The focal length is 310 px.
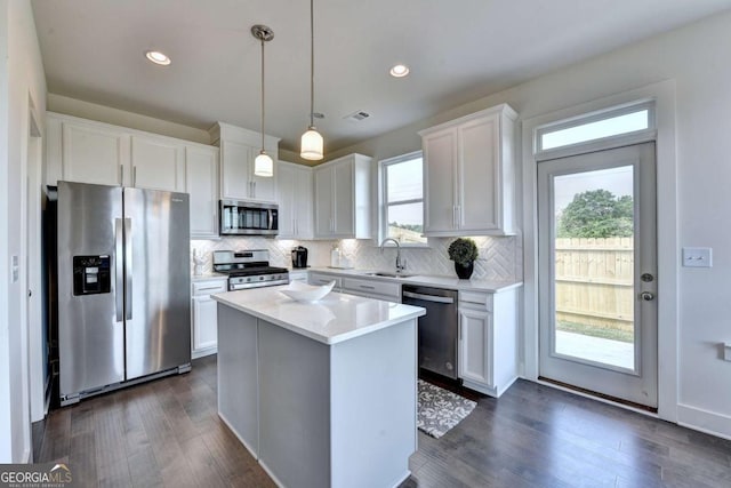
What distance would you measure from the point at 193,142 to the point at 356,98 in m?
2.20

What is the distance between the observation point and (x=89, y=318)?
8.79ft

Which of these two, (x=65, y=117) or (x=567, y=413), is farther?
(x=65, y=117)

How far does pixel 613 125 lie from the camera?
2.55m

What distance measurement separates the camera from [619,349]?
2.57 meters

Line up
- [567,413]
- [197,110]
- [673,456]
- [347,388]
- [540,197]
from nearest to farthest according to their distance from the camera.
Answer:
[347,388] < [673,456] < [567,413] < [540,197] < [197,110]

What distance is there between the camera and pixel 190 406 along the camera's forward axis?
255cm

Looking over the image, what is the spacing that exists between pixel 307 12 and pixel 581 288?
3069mm

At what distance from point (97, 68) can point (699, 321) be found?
16.7 feet

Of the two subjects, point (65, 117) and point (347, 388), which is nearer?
point (347, 388)

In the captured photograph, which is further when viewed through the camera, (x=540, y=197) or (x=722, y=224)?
(x=540, y=197)

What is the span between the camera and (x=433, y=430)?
2.21 metres

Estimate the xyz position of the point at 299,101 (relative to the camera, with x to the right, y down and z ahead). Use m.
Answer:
(-0.71, -1.53, 3.35)

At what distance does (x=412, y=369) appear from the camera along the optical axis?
1878mm

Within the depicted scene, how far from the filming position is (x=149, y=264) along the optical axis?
2982mm

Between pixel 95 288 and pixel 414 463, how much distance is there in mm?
2911

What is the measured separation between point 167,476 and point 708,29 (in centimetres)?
450

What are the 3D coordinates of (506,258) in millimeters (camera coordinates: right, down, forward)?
(1417, 149, 3135)

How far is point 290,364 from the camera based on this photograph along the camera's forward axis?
5.36ft

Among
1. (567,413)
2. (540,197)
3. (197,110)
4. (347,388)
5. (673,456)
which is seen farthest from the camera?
(197,110)

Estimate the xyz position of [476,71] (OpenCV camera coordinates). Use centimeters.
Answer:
(99, -153, 278)

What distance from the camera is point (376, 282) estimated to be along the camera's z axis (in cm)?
357

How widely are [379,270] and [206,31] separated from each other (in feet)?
10.4
